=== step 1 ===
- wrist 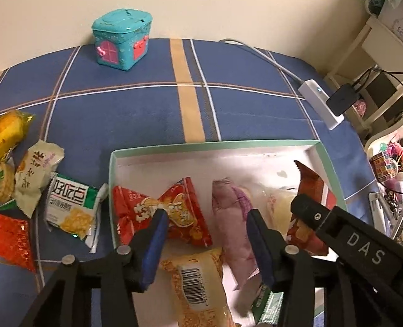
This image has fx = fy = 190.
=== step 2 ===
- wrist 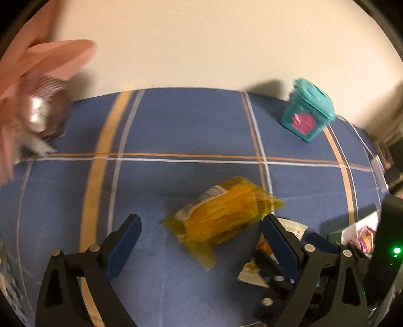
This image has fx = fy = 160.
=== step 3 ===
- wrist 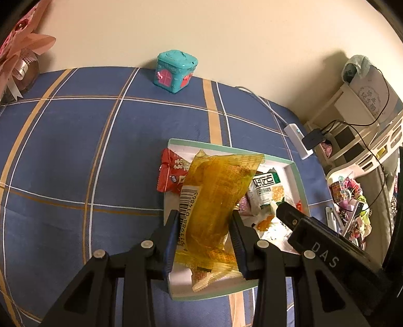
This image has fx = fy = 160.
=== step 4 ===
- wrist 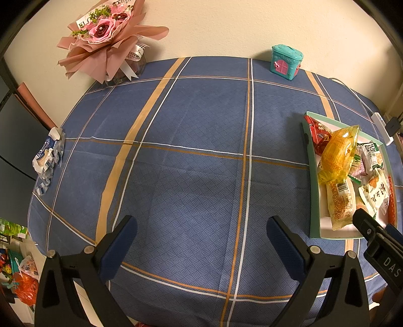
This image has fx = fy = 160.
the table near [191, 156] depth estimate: 10.0 inches
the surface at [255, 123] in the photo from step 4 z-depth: 10.5 inches
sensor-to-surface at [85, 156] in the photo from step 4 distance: 11.5 inches
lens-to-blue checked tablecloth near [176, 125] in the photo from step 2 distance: 8.6 inches
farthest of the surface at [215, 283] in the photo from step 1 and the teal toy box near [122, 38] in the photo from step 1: The teal toy box near [122, 38] in the photo from step 1
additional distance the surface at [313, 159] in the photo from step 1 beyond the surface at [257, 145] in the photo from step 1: 1.5 inches
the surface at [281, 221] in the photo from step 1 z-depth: 7.2 inches
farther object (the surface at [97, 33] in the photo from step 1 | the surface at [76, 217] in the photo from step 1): The surface at [97, 33] in the photo from step 1
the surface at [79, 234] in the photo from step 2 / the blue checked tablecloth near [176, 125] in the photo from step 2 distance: 8.1 inches
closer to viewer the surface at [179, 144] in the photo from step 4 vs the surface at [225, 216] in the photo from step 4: The surface at [225, 216] in the photo from step 4
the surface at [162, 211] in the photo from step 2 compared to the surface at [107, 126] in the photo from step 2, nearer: The surface at [162, 211] in the photo from step 2
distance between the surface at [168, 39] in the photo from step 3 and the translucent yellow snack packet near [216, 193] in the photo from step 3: 16.7 inches
